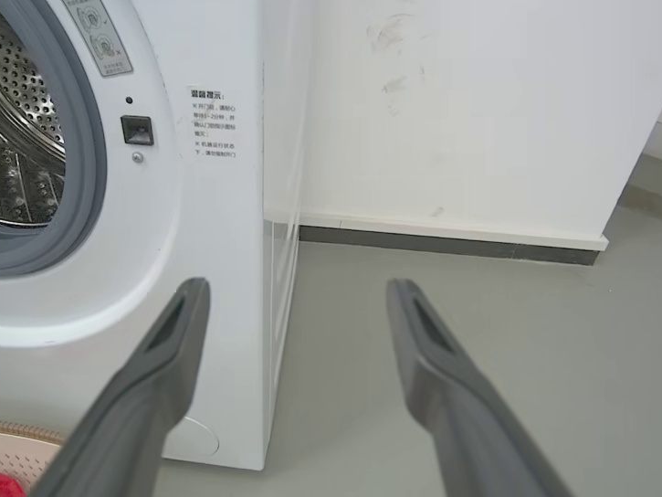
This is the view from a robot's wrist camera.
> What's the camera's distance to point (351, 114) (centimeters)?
93.7 centimeters
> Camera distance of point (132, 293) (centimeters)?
43.1 centimeters
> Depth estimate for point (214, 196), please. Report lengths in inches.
13.8 inches
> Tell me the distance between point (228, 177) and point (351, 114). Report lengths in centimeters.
64.6 centimeters
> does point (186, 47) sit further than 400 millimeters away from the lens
No
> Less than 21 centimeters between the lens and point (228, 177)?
No
